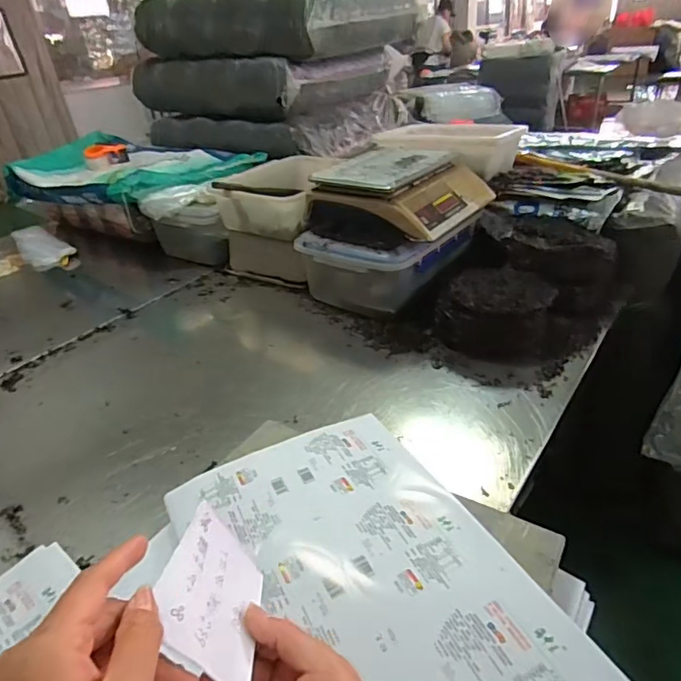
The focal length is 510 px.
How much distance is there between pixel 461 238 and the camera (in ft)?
4.215

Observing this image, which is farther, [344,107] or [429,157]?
[344,107]

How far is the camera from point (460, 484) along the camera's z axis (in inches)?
29.53

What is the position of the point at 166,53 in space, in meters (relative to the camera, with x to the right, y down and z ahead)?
(-0.707, -1.169, 2.078)

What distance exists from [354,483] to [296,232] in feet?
2.488

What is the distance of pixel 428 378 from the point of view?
96.6 cm

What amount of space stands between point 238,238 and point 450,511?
1039 mm

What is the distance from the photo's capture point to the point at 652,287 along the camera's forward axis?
1.292m

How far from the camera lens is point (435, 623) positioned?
52.3 cm

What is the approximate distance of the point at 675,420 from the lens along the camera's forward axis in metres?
1.097

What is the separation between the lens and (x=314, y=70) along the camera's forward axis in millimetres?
1823

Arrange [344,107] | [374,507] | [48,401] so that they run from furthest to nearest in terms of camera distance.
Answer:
[344,107] → [48,401] → [374,507]

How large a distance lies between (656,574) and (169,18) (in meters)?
2.485

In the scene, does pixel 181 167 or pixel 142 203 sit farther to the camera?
pixel 181 167

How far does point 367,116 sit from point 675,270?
54.60 inches

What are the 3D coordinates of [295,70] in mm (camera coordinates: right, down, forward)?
(-152, -919, 1739)

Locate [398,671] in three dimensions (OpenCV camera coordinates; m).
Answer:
(0.057, 0.323, 0.498)

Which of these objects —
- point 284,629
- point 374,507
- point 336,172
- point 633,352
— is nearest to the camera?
point 284,629

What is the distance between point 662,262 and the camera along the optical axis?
125.9 centimetres

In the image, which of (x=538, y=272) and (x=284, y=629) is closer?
(x=284, y=629)

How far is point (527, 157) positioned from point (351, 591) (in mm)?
1448

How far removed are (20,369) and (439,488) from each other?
0.944 metres

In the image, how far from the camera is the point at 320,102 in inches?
76.24
